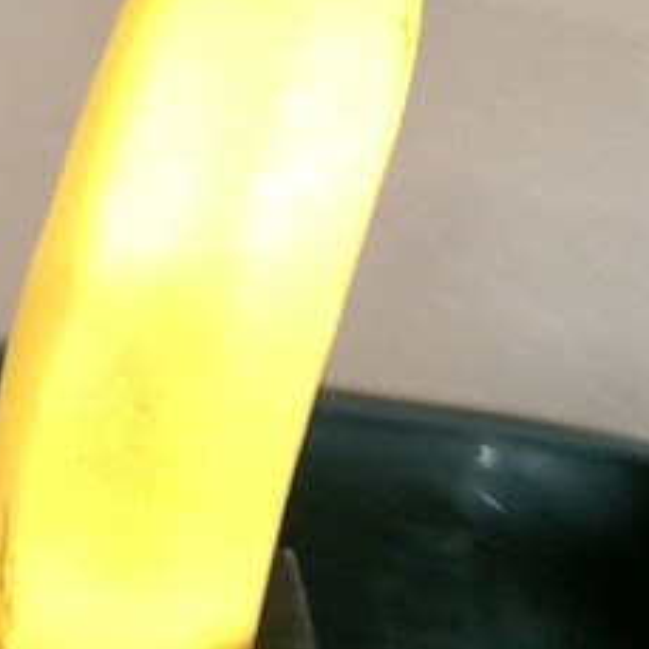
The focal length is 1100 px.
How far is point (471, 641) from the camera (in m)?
0.408
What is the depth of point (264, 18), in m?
0.118
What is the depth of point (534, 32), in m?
0.419
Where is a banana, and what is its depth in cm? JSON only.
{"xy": [213, 202], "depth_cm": 11.8}
